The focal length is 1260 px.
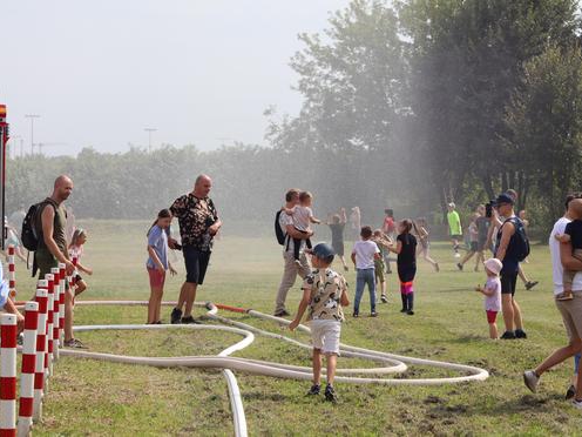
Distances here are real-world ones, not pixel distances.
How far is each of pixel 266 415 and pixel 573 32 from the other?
53.1 meters

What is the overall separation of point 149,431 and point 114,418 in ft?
2.02

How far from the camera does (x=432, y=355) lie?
14.2 m

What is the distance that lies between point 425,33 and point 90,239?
79.7ft

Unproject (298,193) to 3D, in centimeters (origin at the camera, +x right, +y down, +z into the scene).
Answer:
(12, -38, 1914)

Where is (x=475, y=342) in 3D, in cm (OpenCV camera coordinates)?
(229, 153, 1567)

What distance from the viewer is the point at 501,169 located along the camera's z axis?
200 ft

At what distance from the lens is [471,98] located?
2380 inches

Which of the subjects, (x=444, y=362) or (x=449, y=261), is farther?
(x=449, y=261)

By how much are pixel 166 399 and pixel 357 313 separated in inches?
360

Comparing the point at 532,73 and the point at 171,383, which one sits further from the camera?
the point at 532,73

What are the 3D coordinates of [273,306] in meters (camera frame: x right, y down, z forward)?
(-0.29, 1.46, 21.08)

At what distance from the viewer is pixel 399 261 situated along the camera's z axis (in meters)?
20.0

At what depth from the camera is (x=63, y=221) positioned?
1320 cm

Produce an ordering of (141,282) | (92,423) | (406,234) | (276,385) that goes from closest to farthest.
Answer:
(92,423) < (276,385) < (406,234) < (141,282)

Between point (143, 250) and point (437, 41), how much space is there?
18219 millimetres

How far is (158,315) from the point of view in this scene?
17.1 metres

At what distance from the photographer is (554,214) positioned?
52.0 metres

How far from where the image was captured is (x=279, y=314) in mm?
18799

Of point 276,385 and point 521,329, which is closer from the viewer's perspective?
point 276,385

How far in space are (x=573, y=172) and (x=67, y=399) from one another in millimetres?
43245

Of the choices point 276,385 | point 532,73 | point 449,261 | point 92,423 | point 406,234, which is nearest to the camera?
point 92,423

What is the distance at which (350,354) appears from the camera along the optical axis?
536 inches
